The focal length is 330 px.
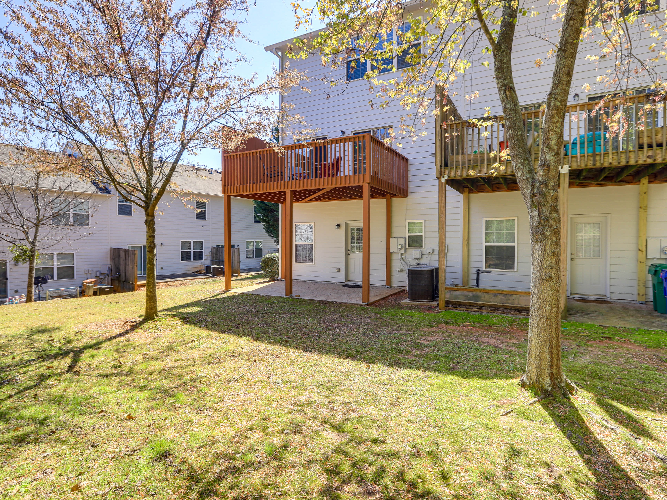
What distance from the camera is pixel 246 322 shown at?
6.65 meters

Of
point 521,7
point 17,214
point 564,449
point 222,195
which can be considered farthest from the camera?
point 222,195

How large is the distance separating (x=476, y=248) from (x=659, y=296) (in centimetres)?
396

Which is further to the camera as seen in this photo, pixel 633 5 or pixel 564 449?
pixel 633 5

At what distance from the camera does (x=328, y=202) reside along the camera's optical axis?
38.4ft

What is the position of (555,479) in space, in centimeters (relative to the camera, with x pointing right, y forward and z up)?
(145, 210, -150)

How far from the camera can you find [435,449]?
8.05ft

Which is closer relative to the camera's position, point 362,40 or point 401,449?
point 401,449

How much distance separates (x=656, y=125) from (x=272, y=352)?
25.9 feet

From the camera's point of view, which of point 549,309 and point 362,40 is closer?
point 549,309

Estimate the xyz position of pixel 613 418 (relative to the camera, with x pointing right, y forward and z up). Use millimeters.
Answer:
(2447, 2792, -1472)

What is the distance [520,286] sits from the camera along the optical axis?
28.8 feet

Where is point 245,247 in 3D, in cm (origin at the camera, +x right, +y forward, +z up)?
(-566, 2170, 15)

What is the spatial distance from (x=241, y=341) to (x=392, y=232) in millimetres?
6393

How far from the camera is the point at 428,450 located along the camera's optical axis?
8.04 ft

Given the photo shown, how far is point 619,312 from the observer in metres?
6.79

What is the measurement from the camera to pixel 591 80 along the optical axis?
810 centimetres

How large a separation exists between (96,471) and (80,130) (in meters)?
5.63

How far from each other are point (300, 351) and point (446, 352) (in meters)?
2.15

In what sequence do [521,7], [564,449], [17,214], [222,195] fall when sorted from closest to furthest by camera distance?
1. [564,449]
2. [521,7]
3. [17,214]
4. [222,195]

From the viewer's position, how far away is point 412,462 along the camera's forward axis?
2321 millimetres

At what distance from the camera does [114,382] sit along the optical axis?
3.87 m

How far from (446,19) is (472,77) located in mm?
5469
